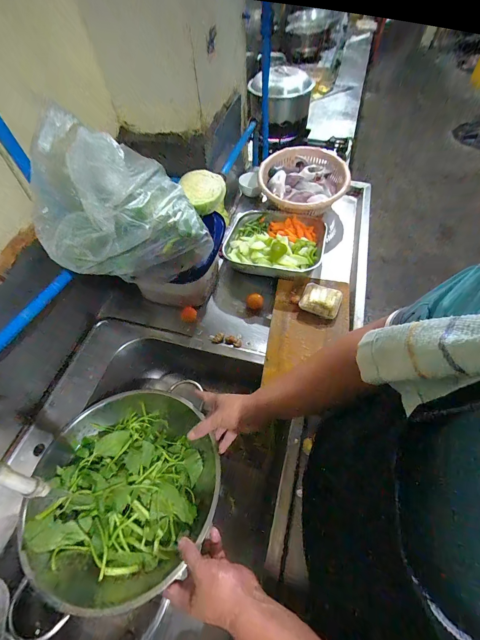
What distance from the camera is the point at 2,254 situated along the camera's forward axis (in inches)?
18.89

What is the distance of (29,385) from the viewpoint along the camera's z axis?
1.891 ft

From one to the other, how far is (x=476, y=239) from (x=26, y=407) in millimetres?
882

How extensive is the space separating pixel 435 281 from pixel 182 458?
23.82 inches

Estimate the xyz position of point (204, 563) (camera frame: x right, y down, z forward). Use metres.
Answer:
(-0.049, 0.335, 0.382)

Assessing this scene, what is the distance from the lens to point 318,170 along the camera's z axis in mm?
868

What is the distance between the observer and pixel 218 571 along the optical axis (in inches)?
14.58

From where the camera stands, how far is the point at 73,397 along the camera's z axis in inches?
24.26

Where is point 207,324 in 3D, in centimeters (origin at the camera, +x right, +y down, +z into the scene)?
(-8.1, 1.1, 69.4)

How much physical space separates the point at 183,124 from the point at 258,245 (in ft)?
1.047

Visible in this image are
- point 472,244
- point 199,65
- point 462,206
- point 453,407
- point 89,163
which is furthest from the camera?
point 199,65

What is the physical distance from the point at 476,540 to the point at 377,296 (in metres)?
0.488

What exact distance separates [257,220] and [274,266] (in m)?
0.226

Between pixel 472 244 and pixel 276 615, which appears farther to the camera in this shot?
pixel 472 244

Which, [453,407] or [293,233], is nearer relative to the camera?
[453,407]

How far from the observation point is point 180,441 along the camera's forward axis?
575 millimetres

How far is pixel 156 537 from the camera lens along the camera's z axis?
1.543 ft

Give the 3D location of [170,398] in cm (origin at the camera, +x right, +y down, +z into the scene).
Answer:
(-14.4, 16.5, 58.0)

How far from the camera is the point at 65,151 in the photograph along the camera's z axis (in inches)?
13.16

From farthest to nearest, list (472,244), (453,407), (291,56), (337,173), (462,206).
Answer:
(291,56)
(337,173)
(472,244)
(462,206)
(453,407)

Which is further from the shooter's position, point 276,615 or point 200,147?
point 200,147

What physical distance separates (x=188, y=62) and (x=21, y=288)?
0.517 m

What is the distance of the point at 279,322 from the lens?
65.6 centimetres
